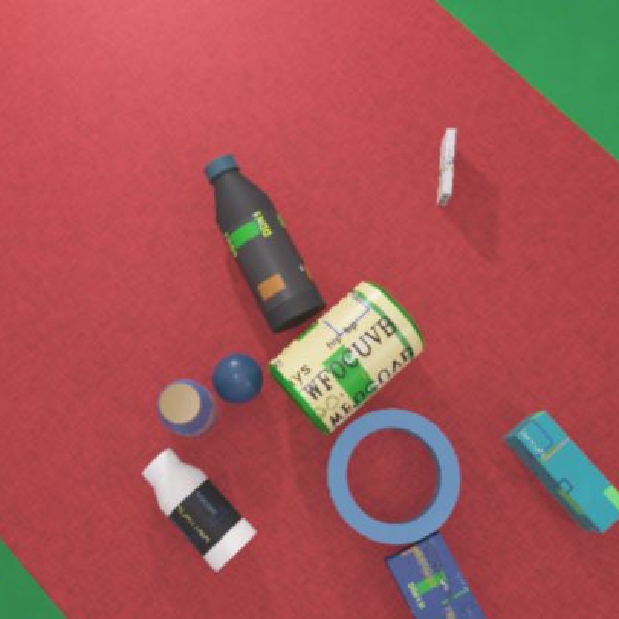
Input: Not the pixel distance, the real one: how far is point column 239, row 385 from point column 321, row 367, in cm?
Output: 7.4
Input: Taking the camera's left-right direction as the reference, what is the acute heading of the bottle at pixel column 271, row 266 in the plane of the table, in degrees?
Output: 63
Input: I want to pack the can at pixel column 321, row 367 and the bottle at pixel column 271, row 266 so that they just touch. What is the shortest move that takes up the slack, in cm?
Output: 0.6
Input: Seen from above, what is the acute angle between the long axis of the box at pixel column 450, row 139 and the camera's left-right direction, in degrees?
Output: 84
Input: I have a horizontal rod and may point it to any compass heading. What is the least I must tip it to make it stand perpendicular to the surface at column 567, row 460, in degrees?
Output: 90
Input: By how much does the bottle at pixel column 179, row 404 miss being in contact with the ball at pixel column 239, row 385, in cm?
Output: 0.4
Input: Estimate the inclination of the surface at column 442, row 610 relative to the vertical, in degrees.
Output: 90
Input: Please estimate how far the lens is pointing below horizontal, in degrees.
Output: 79
